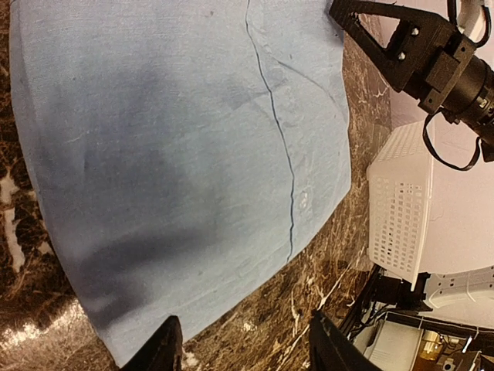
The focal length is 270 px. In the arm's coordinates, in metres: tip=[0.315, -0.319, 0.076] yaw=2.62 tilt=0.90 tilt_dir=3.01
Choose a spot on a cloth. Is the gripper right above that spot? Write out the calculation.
Cloth: pixel (182, 125)
Going straight down, the gripper lands at: (165, 283)
Error right in the picture ~ 0.015 m
Error up in the picture ~ 0.081 m
Picture right, in the arm's axes = (cos(yaw), sin(yaw)) = (cos(2.62), sin(2.62)) = (-0.867, 0.498)
Picture up, in the arm's axes = (-sin(yaw), cos(yaw)) = (-0.498, -0.867)
Move = error right * picture right + error up * picture up = 0.015 * (-0.867, 0.498) + 0.081 * (-0.498, -0.867) = (-0.053, -0.063) m
Target = tip + move = (0.315, -0.319) + (-0.053, -0.063) = (0.262, -0.382) m
Distance to move = sqrt((-0.053)**2 + (-0.063)**2) = 0.082 m
Lined up (within 0.02 m)? 0.082 >= 0.02, so no
